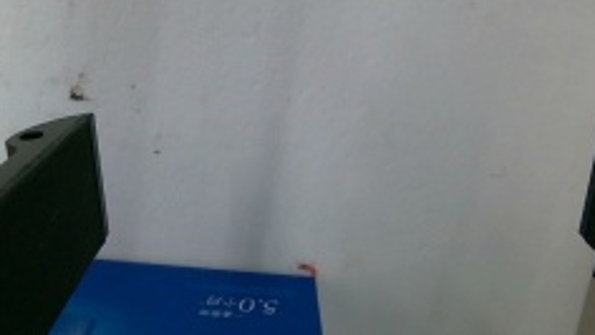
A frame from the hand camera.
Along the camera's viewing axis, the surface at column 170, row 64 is 23.7 cm out.
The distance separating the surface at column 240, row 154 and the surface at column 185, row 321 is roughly 7.5 cm.
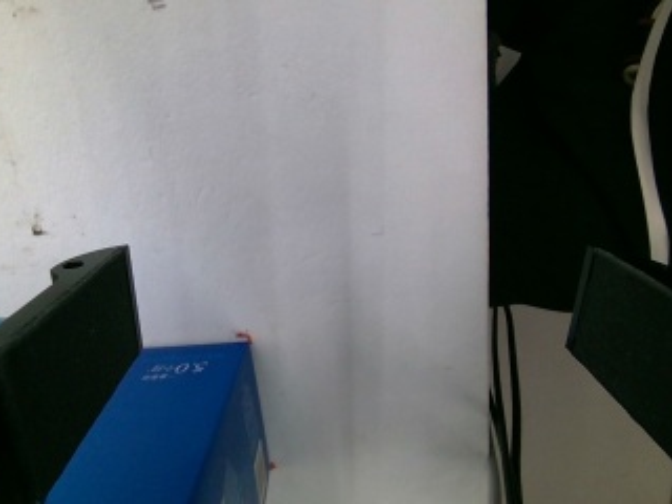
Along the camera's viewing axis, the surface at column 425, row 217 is 25.8 cm out.
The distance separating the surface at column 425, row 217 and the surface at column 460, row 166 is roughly 3.3 cm.
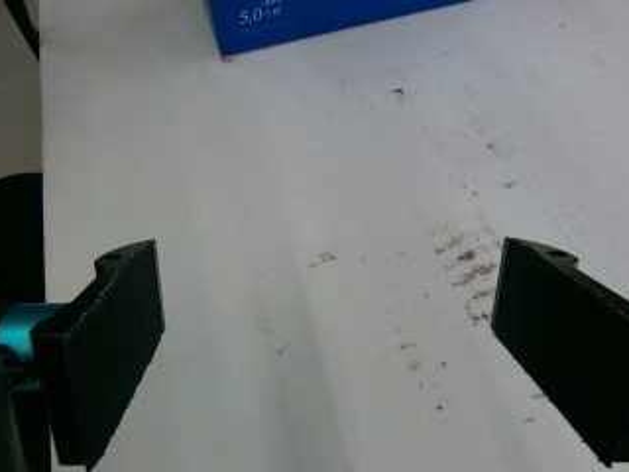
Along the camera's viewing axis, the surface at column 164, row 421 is 20.6 cm out.
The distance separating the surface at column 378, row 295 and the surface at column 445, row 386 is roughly 5.6 cm.
